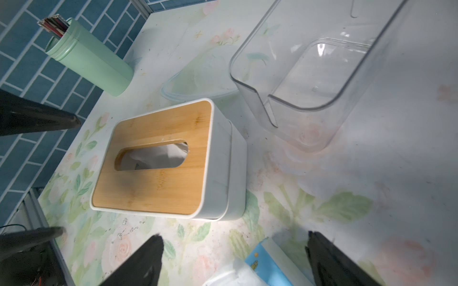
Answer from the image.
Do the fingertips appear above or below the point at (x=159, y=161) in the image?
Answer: below
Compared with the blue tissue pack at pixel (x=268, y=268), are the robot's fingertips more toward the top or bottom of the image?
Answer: top
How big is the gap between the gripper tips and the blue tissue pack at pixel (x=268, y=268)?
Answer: 7.2 cm
